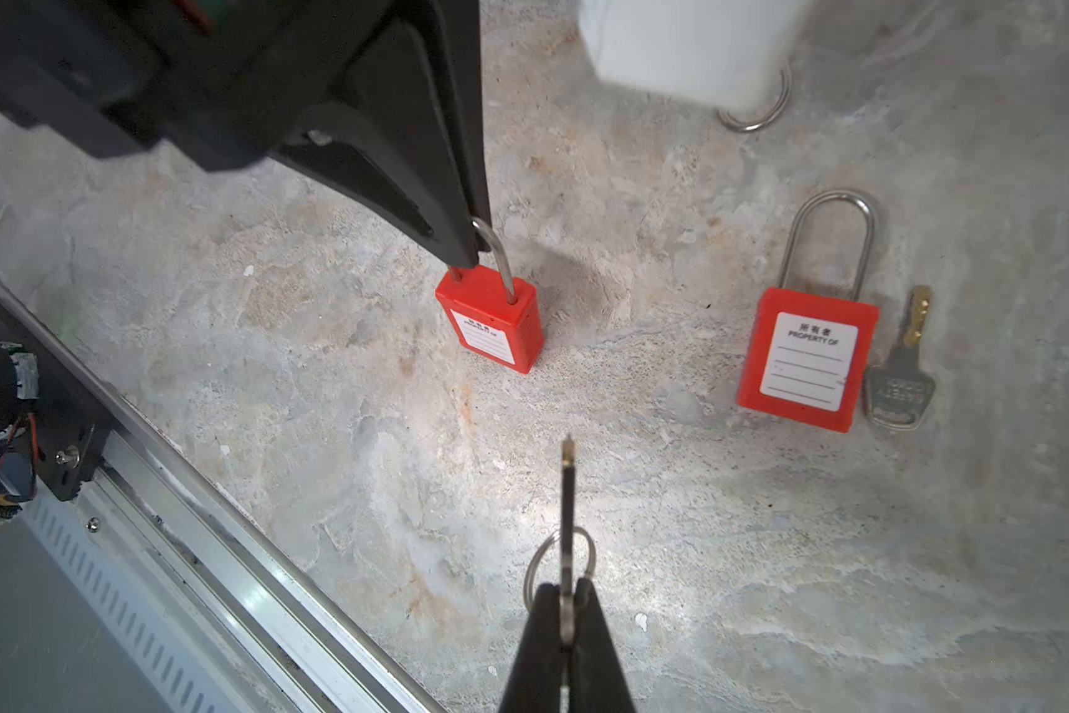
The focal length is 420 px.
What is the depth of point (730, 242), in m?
0.187
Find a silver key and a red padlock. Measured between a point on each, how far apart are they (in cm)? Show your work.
Silver key: pixel (897, 387), depth ≈ 16.5 cm
Red padlock: pixel (810, 334), depth ≈ 15.9 cm
Gap in the image plane ≈ 4.2 cm
Depth gap = 16.5 - 15.9 = 0.6 cm
Distance = √(gap in the image plane² + depth gap²) = √(4.2² + 0.6²) = 4.2 cm
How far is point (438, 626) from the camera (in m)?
0.226
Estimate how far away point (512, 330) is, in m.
0.172
